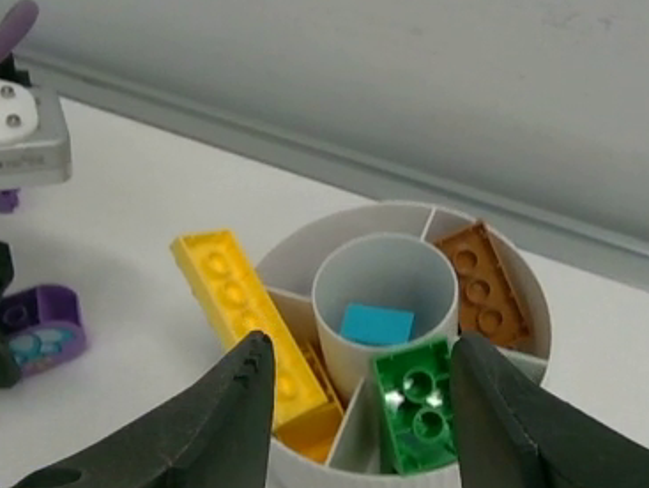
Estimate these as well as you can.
the surface at column 200, row 198 z-depth (centimeters): 51.7
camera proximity the surface at column 266, row 133 vs the surface at column 630, row 377: surface at column 630, row 377
sensor-to-surface at column 292, row 402 distance (centimeters): 30.5
the surface at column 306, row 437 depth from viewpoint (centimeters): 31.0
